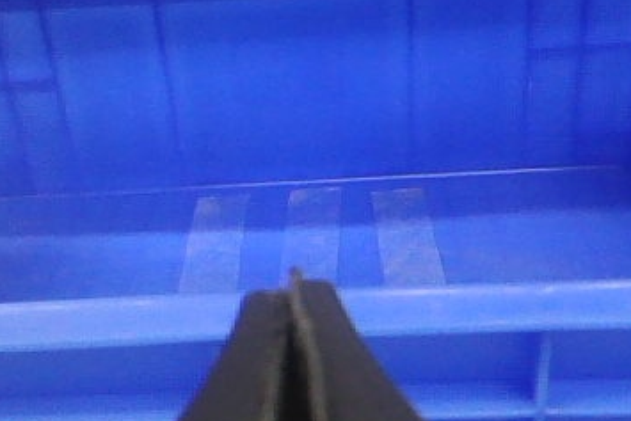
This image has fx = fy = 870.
From where this photo was taken, how far away is the blue bin near (13, 167) in cm? 53.3
Find the left/right offset of the blue bin near (13, 167) relative to the tips of the gripper. Report lengths in cm. 16.4 left
